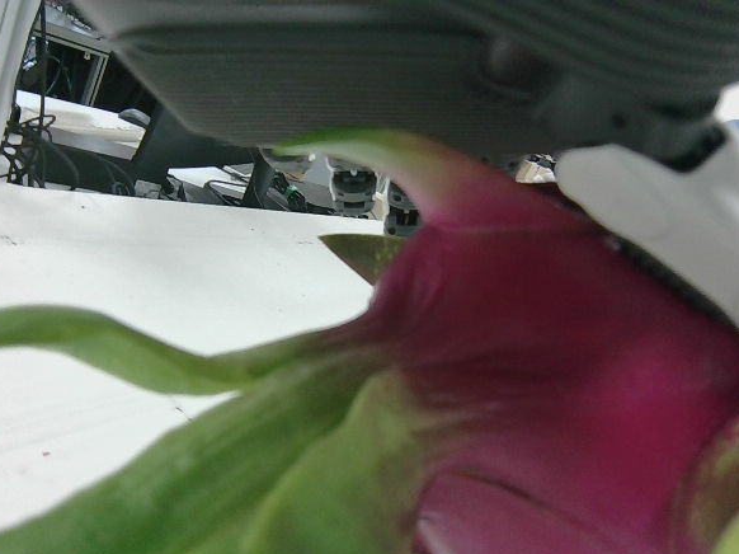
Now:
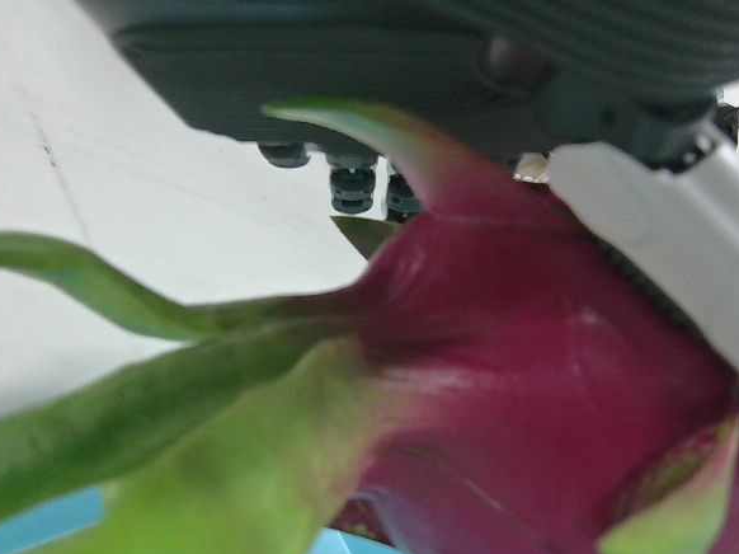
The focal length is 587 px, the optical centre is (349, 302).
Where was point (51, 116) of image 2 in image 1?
hidden
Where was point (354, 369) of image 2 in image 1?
moved
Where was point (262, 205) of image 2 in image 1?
hidden
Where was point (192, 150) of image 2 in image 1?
[263, 328]
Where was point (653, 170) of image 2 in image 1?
moved
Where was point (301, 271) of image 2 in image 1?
hidden
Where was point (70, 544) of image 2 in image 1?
out of view
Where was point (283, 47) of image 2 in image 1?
on the gripper
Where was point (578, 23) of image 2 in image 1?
on the gripper
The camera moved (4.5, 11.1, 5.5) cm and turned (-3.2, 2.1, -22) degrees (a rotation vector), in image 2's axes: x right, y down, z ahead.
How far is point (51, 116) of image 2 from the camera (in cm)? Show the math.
Same point in image 1: hidden, so can't triangulate
Depth ≈ 45.8 cm
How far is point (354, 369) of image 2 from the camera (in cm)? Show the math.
Same point in image 1: it moved, so can't triangulate
Depth ≈ 10.0 cm
